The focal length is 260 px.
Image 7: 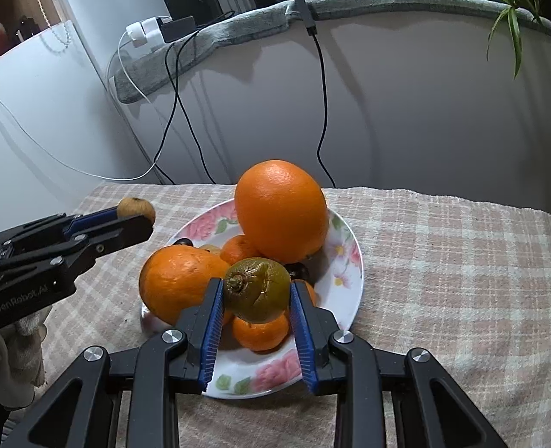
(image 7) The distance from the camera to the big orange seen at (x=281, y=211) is 0.167 m.
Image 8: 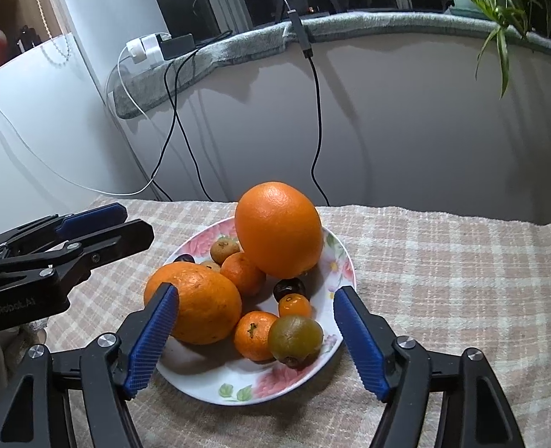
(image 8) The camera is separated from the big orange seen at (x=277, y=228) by 0.180 m.
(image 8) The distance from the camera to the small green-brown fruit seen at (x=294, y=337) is 0.143 m.
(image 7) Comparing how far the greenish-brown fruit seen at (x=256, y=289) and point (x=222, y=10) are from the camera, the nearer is the greenish-brown fruit seen at (x=256, y=289).
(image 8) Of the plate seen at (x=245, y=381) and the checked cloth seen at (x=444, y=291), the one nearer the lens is the plate.
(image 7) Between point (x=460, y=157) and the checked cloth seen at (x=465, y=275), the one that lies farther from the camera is point (x=460, y=157).
